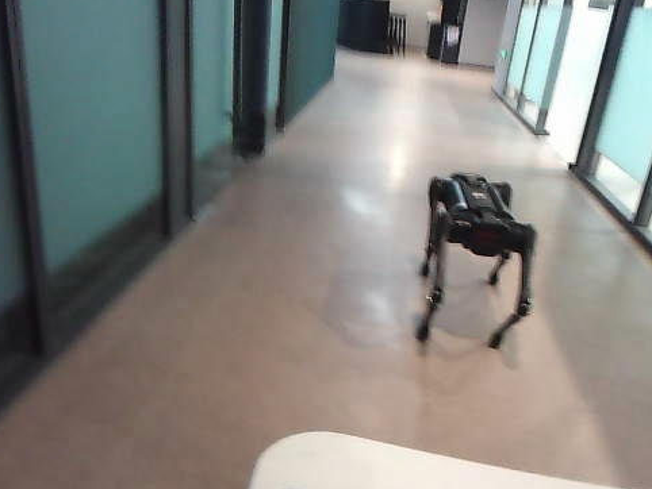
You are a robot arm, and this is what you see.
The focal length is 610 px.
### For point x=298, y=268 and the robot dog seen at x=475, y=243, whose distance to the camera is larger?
The farther one is point x=298, y=268.

